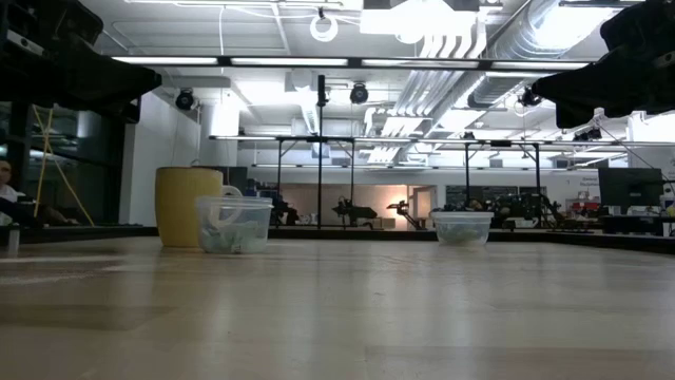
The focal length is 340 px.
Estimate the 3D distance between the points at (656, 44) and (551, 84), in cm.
10.1
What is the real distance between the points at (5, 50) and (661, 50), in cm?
60.3
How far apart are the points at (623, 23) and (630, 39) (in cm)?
1.8
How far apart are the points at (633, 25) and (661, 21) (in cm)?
2.6
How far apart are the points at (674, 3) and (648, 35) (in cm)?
3.1
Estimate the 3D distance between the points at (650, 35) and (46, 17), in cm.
61.8
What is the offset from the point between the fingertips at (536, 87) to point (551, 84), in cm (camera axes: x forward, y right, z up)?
-1.1, 1.0, -0.1
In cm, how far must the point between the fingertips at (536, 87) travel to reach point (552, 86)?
1.6
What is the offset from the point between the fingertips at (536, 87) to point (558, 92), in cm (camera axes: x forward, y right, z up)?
-1.3, 1.6, -1.0
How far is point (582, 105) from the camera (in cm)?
38.9
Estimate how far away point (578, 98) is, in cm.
36.5
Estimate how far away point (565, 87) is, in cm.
36.7
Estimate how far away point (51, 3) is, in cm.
35.2
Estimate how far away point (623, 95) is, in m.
0.340
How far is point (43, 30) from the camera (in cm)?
34.9
